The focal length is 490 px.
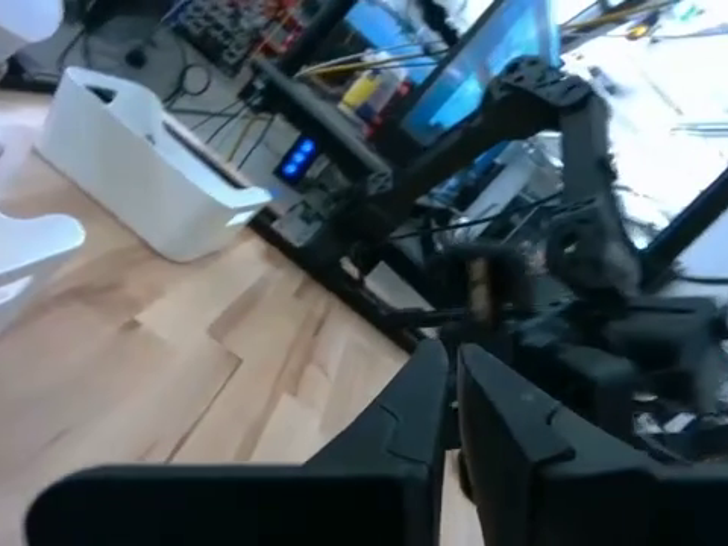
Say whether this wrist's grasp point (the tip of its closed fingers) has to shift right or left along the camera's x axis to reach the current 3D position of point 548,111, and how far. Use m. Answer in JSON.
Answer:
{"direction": "right", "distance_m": 0.177}

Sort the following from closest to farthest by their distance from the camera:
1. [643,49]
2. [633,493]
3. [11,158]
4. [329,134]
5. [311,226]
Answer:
[633,493], [11,158], [311,226], [329,134], [643,49]

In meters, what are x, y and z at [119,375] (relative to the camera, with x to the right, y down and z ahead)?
(-0.161, 0.068, 0.337)

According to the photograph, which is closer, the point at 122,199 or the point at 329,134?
the point at 122,199

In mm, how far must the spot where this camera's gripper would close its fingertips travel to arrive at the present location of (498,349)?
188

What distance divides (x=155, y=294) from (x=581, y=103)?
16.77 inches

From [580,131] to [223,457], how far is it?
404 millimetres

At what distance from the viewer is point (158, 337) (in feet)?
1.293

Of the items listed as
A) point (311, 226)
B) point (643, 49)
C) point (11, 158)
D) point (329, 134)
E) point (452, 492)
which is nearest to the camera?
point (11, 158)

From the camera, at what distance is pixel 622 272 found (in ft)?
1.160

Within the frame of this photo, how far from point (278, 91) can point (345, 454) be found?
1.154 meters

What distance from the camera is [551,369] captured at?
29.7 cm

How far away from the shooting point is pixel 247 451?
1.186ft

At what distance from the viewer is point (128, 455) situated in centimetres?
29.4

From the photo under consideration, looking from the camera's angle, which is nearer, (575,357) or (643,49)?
(575,357)

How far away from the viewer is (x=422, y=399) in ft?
0.251

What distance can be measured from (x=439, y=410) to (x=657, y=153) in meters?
4.613

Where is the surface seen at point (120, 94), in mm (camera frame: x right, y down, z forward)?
(-258, -190, 547)

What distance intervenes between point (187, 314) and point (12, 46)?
0.232 meters

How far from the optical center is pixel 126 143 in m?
0.460

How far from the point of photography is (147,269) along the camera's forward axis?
45.7 cm

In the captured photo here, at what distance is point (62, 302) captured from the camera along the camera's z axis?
355 mm

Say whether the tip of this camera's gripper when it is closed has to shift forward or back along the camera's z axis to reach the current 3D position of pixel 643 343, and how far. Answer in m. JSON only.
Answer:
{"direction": "forward", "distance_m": 0.199}

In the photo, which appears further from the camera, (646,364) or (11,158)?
(11,158)

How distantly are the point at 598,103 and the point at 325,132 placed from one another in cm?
71.7

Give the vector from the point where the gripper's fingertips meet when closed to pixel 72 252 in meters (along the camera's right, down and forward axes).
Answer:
(-0.175, -0.031, 0.167)

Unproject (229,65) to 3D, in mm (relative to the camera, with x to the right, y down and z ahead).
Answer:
(-1102, -1718, 4188)
